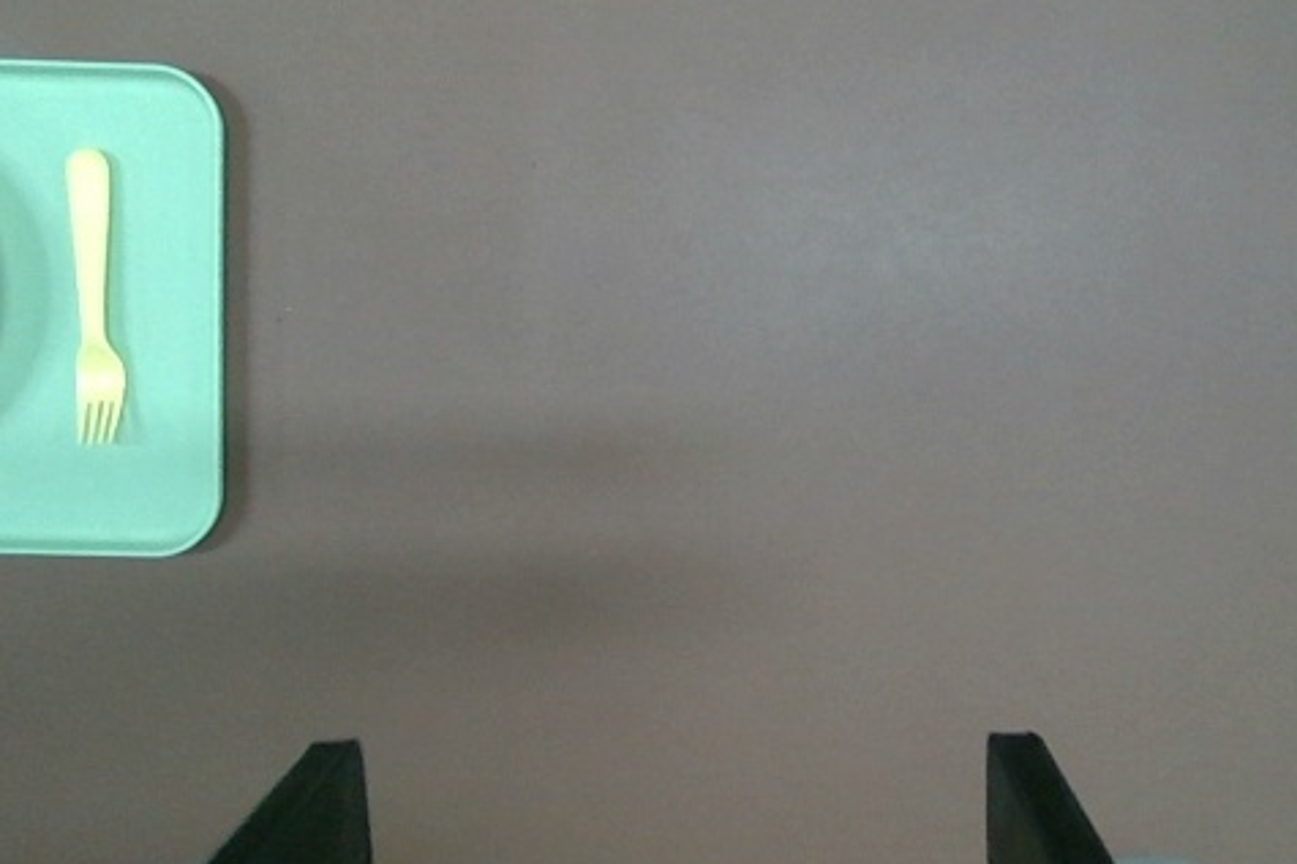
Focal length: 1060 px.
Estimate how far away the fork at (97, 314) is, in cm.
57.3
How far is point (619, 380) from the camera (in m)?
0.582
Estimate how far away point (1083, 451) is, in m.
0.591
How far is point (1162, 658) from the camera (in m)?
0.599
